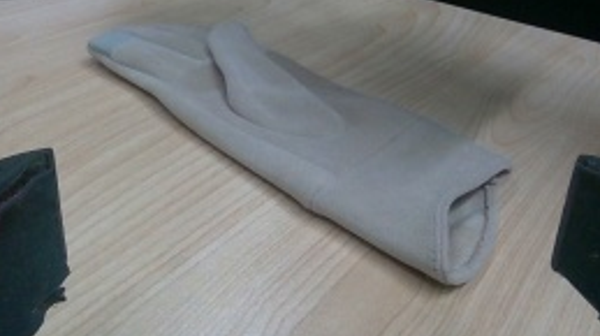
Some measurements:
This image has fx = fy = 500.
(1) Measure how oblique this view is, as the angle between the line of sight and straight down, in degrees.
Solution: 54 degrees
